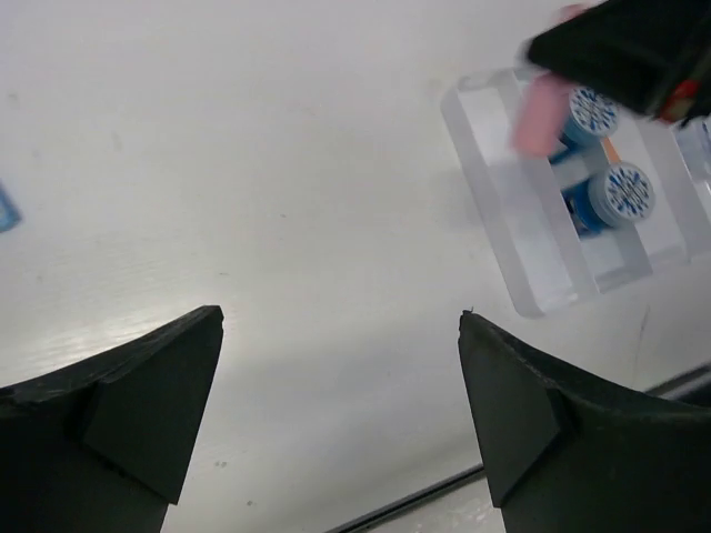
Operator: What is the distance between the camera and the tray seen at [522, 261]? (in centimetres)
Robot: Depth: 46.5 centimetres.
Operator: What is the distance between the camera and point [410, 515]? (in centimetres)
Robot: Depth: 38.4 centimetres.
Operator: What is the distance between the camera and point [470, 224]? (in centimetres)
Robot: Depth: 45.9 centimetres.
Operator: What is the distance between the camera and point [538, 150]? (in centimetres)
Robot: Depth: 27.2 centimetres.
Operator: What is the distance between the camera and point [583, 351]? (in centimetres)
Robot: Depth: 46.6 centimetres.
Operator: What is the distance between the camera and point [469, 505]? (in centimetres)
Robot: Depth: 39.9 centimetres.
